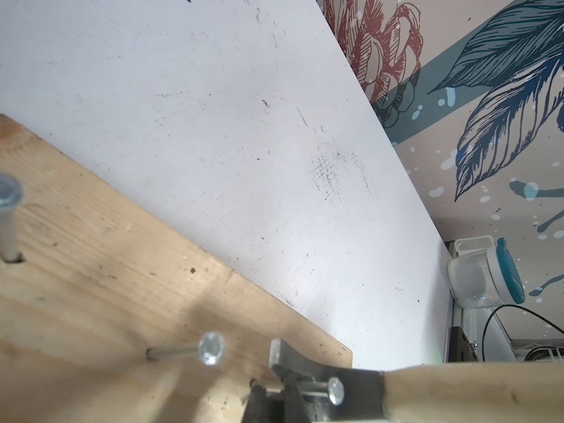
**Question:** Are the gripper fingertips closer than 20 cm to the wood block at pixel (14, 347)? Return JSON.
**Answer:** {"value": true}

